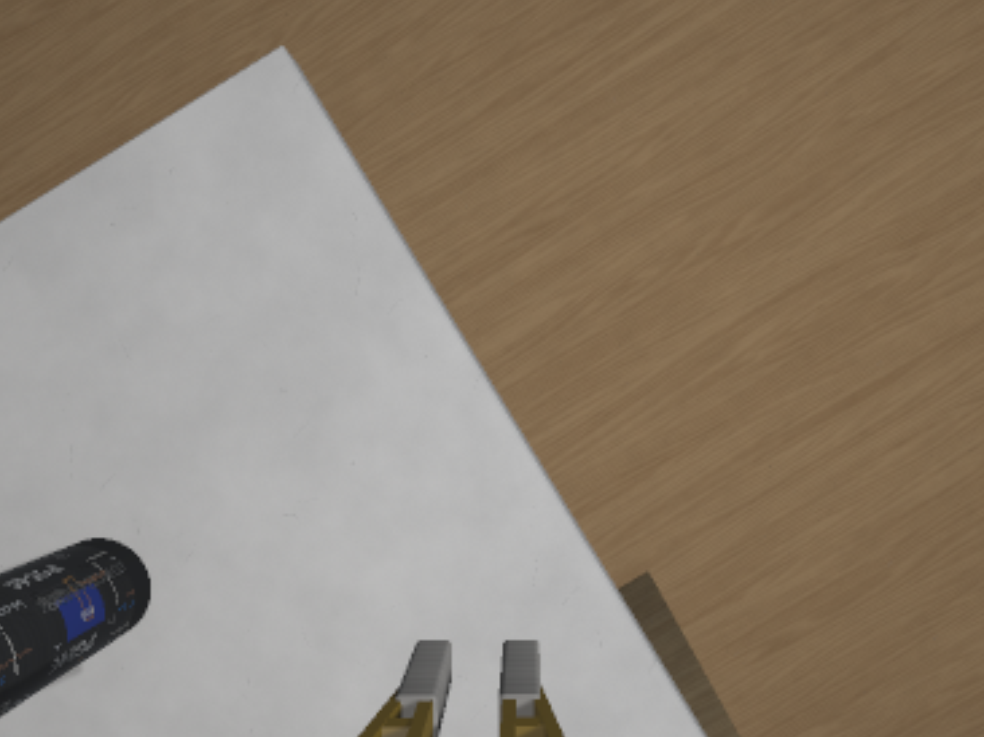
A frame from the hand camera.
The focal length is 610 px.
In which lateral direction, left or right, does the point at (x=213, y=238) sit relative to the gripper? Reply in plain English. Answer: The lateral correction needed for the point at (x=213, y=238) is to the left.
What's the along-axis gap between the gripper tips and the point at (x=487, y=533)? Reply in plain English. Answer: The axial distance from the jaws to the point at (x=487, y=533) is 25.0 centimetres.
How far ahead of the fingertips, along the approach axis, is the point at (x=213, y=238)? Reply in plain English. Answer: For the fingertips to be even with the point at (x=213, y=238), the arm must advance 25.3 centimetres.
